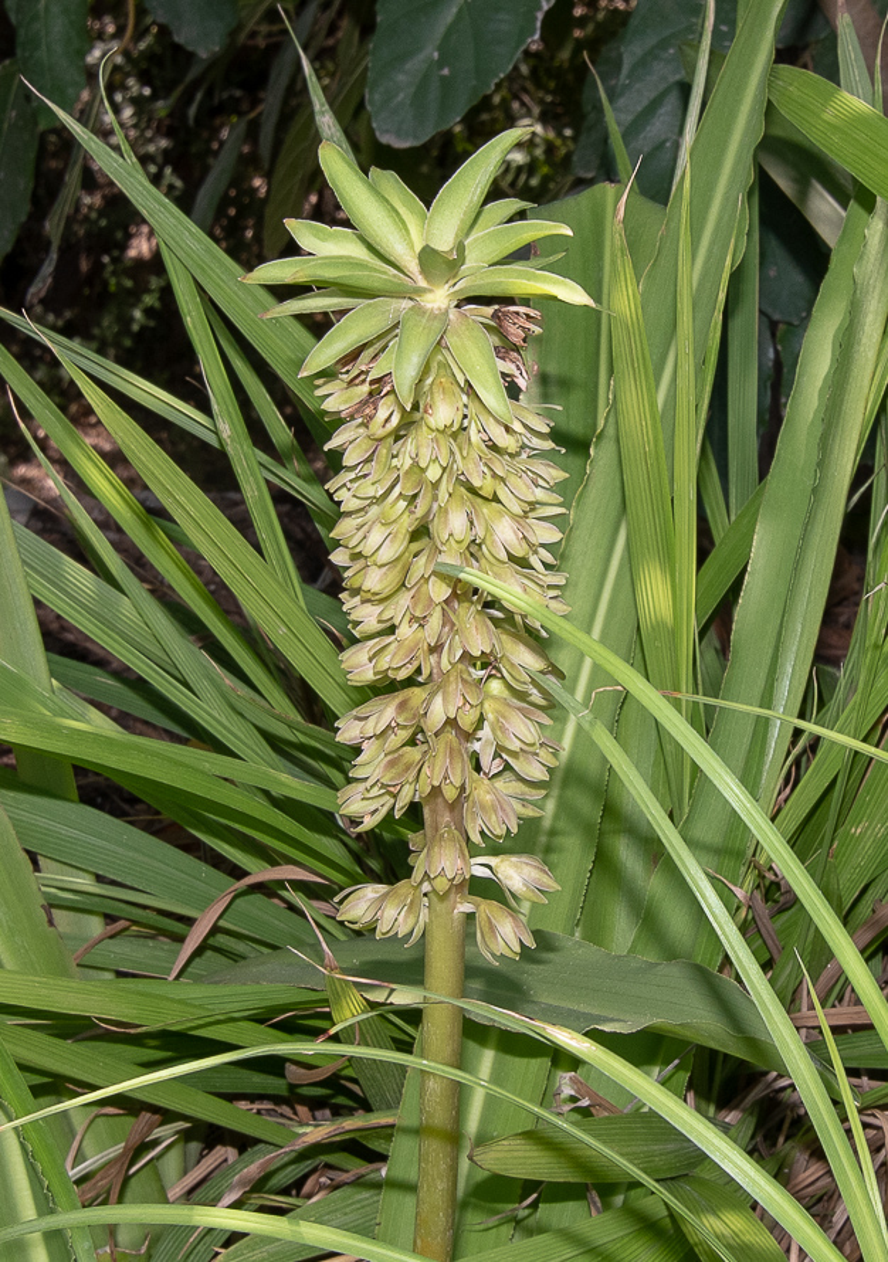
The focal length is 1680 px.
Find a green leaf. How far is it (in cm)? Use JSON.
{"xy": [644, 479], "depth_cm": 56.5}
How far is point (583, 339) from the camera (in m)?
0.663
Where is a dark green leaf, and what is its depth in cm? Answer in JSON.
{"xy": [562, 990], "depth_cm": 51.4}
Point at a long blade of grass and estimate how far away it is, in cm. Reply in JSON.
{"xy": [233, 430], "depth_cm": 62.1}
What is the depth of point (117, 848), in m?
0.619
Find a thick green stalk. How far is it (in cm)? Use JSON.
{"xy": [443, 1054], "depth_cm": 47.6}
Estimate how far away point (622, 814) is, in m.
0.605
